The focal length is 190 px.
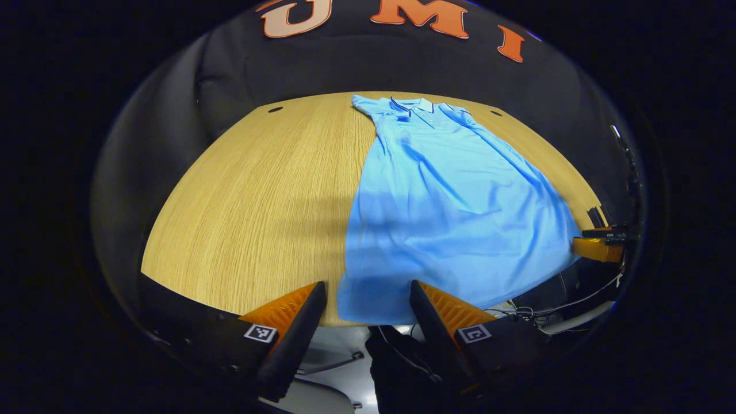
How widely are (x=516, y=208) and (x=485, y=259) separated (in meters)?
0.11

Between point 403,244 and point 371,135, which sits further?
point 371,135

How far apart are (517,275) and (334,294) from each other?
0.19 metres

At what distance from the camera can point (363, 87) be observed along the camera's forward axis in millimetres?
569

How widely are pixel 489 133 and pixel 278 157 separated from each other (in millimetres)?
455

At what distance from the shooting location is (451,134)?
1.051 ft

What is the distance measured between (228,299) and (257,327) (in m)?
0.11

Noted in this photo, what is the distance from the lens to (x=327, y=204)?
0.674 feet

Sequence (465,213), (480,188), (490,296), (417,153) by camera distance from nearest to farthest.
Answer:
1. (490,296)
2. (465,213)
3. (480,188)
4. (417,153)

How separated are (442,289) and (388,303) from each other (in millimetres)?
49

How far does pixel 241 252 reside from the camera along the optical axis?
163 millimetres

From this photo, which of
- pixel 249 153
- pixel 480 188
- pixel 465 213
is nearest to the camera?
pixel 465 213

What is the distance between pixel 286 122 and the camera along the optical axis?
0.39 m

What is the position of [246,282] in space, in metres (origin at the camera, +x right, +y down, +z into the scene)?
(-0.121, 0.082, 0.142)

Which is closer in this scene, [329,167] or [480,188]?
[480,188]

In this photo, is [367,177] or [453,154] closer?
[367,177]

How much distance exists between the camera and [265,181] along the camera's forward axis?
9.27 inches

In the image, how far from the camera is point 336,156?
267 mm

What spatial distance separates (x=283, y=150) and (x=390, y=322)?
32.7 cm

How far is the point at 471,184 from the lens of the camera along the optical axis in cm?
21.9

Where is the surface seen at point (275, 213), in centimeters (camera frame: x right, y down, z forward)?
(-10.9, 0.4, 19.9)

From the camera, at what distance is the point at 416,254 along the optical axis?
0.16m

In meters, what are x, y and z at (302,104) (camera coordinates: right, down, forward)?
(-0.220, -0.405, 0.495)
